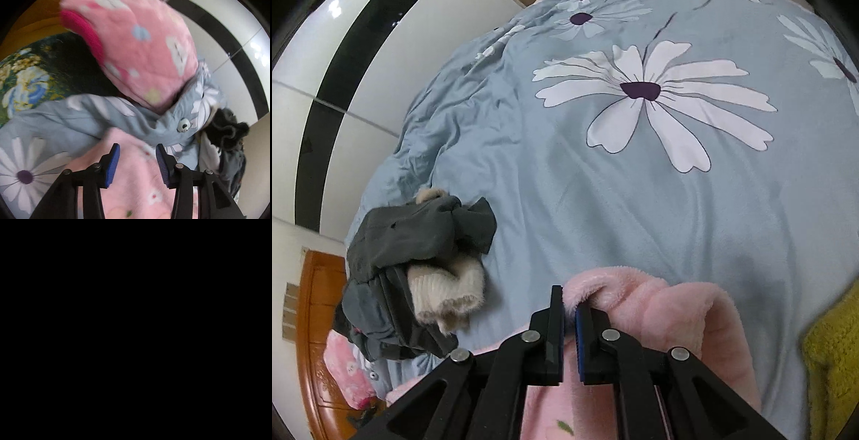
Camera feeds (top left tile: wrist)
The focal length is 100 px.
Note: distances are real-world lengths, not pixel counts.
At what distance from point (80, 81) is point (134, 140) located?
239 millimetres

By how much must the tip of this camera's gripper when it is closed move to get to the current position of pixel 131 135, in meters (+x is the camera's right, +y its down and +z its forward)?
(-0.008, -0.002, 0.051)

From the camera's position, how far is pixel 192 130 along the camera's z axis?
0.648 ft

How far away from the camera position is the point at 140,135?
182mm

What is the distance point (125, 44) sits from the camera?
129mm

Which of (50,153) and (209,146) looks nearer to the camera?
(50,153)

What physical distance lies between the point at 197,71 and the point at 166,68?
0.089 m

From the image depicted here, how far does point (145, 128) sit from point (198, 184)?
126 millimetres

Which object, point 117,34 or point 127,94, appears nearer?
point 117,34

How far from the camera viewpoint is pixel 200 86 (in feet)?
0.587

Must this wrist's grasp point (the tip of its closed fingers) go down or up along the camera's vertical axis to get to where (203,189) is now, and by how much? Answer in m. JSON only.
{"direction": "down", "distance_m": 0.019}

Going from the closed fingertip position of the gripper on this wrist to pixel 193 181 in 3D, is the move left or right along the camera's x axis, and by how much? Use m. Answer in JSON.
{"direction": "right", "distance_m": 0.046}

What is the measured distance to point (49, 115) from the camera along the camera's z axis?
0.159 metres

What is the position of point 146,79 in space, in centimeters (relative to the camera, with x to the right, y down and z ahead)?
(1.8, -6.3, 16.6)

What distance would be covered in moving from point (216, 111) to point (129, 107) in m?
0.249

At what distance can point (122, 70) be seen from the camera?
154 millimetres

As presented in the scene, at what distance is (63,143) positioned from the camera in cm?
16.0

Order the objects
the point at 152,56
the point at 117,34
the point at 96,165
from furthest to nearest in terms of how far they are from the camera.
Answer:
the point at 152,56 > the point at 117,34 > the point at 96,165

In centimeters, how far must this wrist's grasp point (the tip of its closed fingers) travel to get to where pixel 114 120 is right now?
6.3

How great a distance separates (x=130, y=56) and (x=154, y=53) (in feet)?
0.132

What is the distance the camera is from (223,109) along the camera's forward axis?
9.06 inches

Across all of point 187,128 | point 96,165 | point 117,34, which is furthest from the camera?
point 187,128

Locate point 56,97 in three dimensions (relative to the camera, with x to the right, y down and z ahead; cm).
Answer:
(-21.6, -5.5, 21.8)

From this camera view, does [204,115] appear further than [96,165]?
Yes

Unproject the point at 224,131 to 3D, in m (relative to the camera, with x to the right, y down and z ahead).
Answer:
(0.251, 0.041, 0.214)

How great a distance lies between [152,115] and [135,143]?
5.5 centimetres

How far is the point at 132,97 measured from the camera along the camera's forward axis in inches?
7.31
